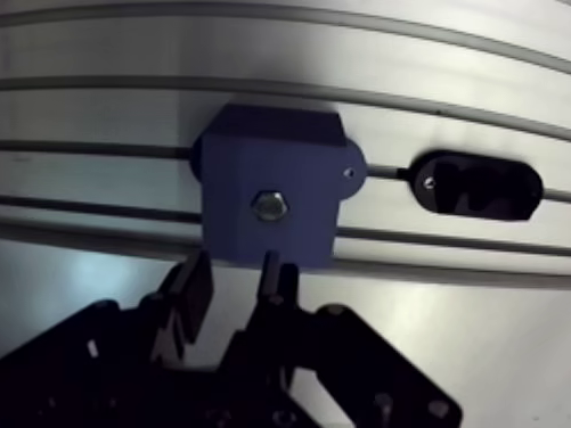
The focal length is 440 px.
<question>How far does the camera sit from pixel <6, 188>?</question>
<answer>About 12.4 inches</answer>
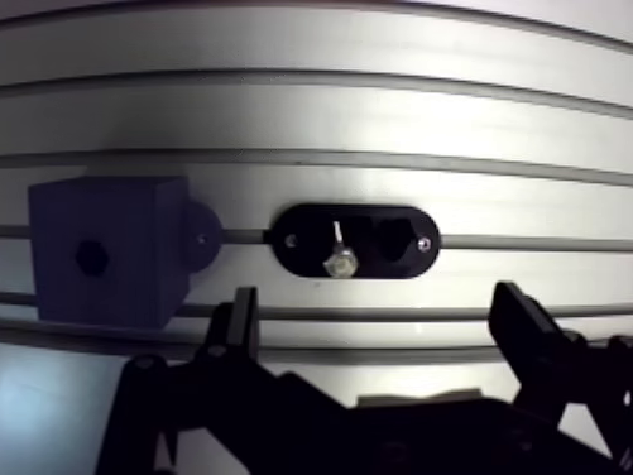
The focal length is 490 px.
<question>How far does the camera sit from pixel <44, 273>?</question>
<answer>About 9.0 inches</answer>
